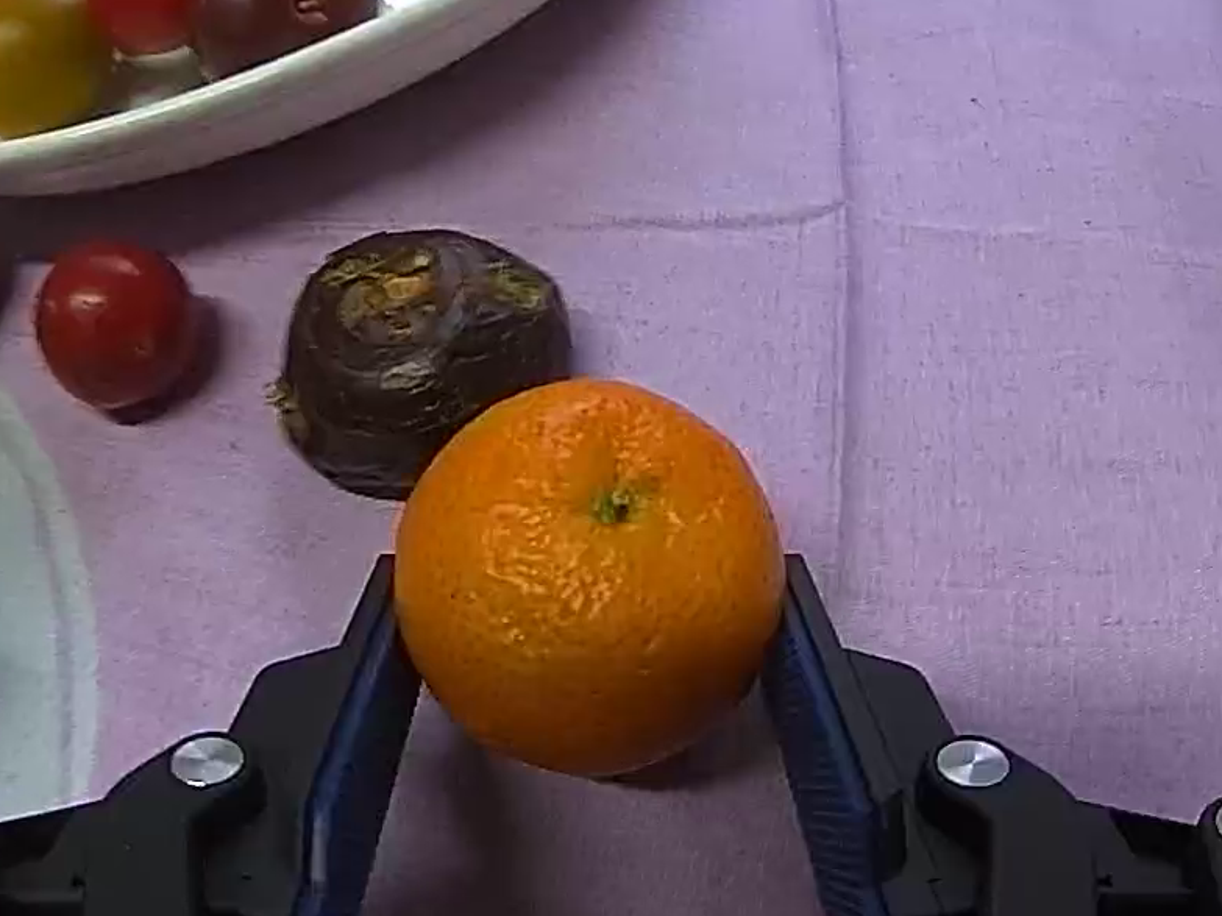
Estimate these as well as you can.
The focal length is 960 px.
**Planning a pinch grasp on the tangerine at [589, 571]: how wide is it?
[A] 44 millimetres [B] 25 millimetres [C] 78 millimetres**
[A] 44 millimetres

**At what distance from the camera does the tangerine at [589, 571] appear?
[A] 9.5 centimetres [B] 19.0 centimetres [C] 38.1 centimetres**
[A] 9.5 centimetres

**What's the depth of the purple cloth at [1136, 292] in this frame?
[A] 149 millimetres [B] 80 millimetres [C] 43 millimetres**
[A] 149 millimetres

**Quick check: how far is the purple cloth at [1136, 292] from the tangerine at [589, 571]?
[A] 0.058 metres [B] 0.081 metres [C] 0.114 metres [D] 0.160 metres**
[C] 0.114 metres

